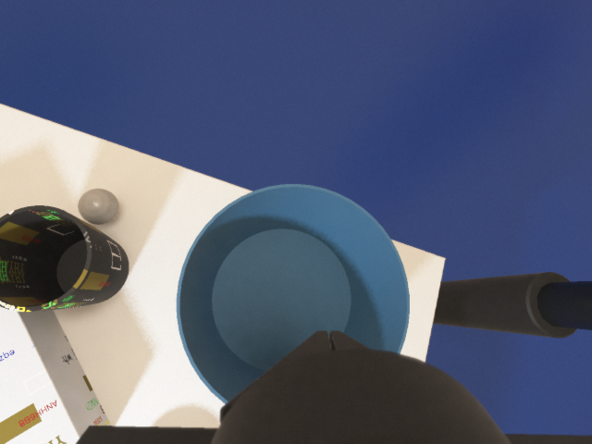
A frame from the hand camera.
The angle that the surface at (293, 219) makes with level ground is 75 deg.
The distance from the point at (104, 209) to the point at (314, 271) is 26.0 cm.
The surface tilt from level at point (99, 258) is 89 deg.
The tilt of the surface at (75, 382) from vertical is 0 deg.
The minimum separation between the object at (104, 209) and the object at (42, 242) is 0.9 cm.
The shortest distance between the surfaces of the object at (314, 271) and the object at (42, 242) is 7.4 cm.
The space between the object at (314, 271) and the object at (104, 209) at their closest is 12.4 cm.
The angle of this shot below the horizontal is 74 deg.
